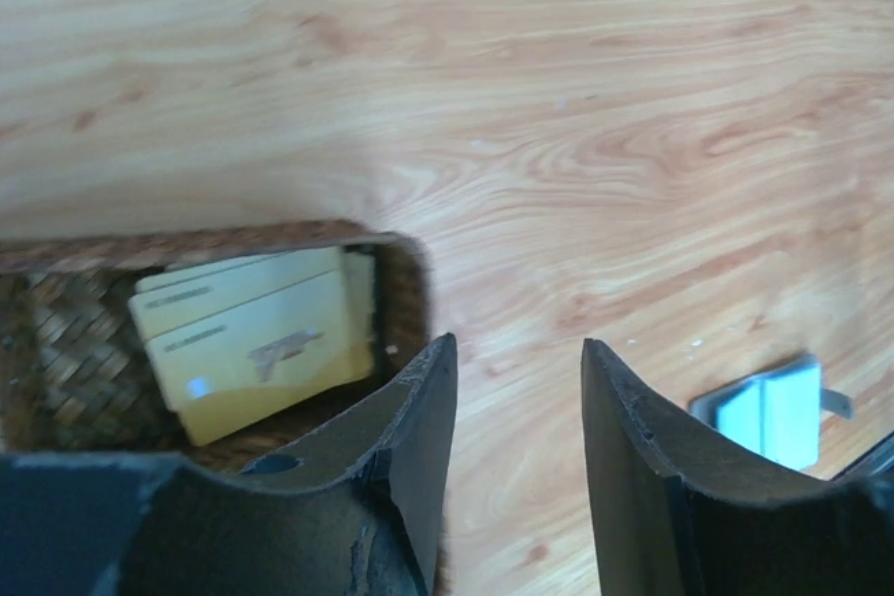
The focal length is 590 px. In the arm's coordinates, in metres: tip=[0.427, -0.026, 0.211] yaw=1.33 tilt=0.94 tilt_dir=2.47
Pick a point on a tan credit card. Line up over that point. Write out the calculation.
Tan credit card: at (273, 344)
Where the gripper would land: (352, 293)
Gap right in the picture ≈ -0.037 m
Gap up in the picture ≈ -0.022 m
Picture right, in the arm's axes = (cos(yaw), sin(yaw)) = (cos(1.33), sin(1.33)) = (0.238, 0.971)
Picture up, in the arm's axes = (-sin(yaw), cos(yaw)) = (-0.971, 0.238)
Move = gap right · picture right + gap up · picture up = -0.037 · (0.238, 0.971) + (-0.022) · (-0.971, 0.238) = (0.013, -0.041) m
Target = tip + move = (0.427, -0.026) + (0.013, -0.041) = (0.440, -0.067) m
Length of the move = √(0.013² + (-0.041)²) = 0.043 m
Lined up before moving (within 0.02 m)? 0.043 ≥ 0.02, so no
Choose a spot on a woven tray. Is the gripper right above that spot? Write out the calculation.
Woven tray: at (71, 399)
Where the gripper would land: (352, 293)
Gap right in the picture ≈ -0.117 m
Gap up in the picture ≈ -0.044 m
Picture right, in the arm's axes = (cos(yaw), sin(yaw)) = (cos(1.33), sin(1.33)) = (0.238, 0.971)
Picture up, in the arm's axes = (-sin(yaw), cos(yaw)) = (-0.971, 0.238)
Move = gap right · picture right + gap up · picture up = -0.117 · (0.238, 0.971) + (-0.044) · (-0.971, 0.238) = (0.015, -0.124) m
Target = tip + move = (0.427, -0.026) + (0.015, -0.124) = (0.442, -0.150) m
Length of the move = √(0.015² + (-0.124)²) = 0.125 m
Lined up (within 0.02 m)? 0.125 ≥ 0.02, so no
